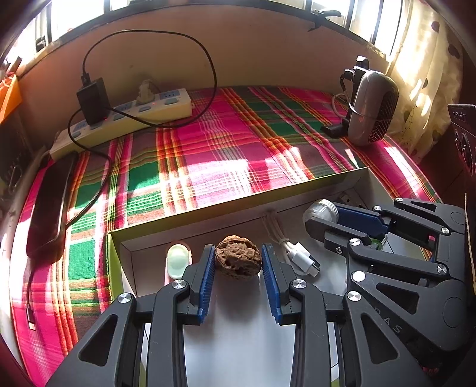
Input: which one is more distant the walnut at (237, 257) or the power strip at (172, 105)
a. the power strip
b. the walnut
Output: a
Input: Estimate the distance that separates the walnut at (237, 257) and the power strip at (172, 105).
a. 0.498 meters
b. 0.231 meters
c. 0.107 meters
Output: b
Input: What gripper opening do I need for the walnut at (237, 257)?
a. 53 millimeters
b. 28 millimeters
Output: b
